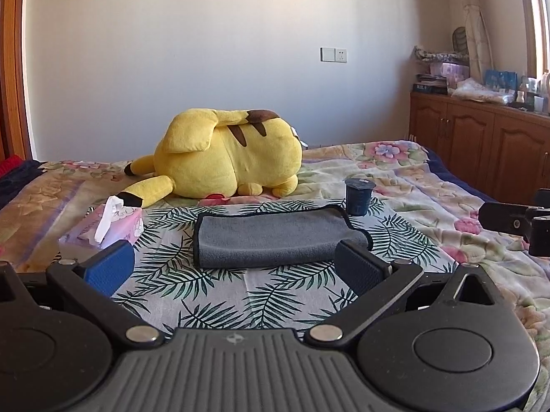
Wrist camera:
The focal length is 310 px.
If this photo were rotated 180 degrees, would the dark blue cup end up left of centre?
yes
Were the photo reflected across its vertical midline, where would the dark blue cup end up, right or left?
left
